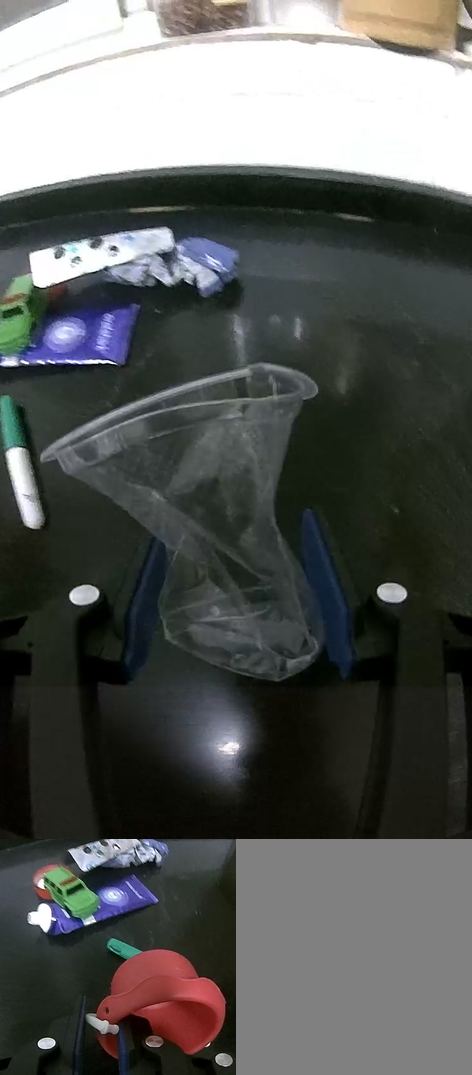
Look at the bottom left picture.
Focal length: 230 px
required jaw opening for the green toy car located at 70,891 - 0.036 m.
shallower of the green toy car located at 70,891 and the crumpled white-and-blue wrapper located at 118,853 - The green toy car.
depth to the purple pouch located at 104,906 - 0.247 m.
